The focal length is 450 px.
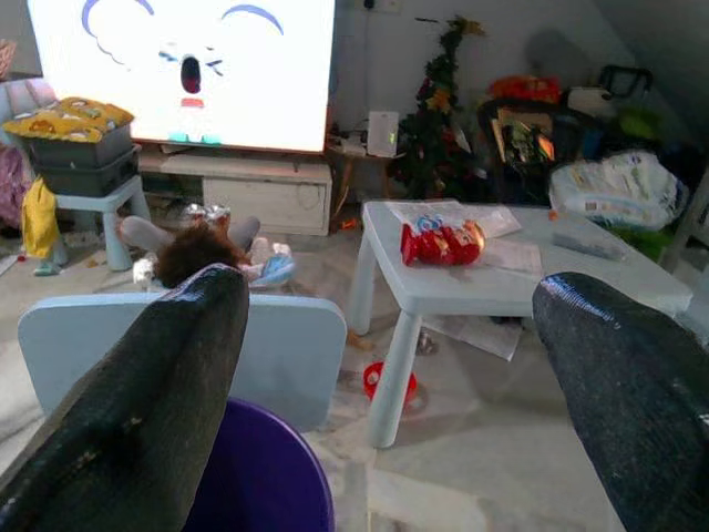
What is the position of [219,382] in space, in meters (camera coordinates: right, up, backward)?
(-0.024, -0.023, -0.081)

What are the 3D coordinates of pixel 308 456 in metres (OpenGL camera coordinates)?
(-0.039, -0.177, -0.399)

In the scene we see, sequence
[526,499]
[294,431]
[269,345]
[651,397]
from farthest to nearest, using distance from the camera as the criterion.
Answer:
[526,499] → [269,345] → [294,431] → [651,397]

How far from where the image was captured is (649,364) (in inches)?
2.57

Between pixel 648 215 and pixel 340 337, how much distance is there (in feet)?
4.59

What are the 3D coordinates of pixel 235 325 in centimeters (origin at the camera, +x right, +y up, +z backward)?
(-2.3, -1.3, -9.0)

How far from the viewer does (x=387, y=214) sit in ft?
4.00

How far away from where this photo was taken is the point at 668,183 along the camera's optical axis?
148.0cm

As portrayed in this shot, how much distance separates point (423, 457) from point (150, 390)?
3.732ft

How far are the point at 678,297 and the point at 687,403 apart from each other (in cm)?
116.1

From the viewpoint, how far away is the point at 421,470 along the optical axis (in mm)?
1043

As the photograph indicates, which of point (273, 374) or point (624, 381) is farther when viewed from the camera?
point (273, 374)

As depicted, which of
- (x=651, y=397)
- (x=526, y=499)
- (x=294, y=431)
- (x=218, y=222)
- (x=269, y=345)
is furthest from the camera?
(x=218, y=222)

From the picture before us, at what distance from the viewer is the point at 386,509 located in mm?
953

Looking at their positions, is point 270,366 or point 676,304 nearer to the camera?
point 270,366

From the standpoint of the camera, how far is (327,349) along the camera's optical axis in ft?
1.80

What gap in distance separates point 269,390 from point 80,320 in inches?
8.89

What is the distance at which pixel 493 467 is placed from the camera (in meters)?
1.07

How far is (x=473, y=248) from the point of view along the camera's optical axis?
969 millimetres

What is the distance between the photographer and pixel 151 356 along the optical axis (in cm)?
6.3

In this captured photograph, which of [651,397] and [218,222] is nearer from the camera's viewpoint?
[651,397]

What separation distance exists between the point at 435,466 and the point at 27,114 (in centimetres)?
159.5
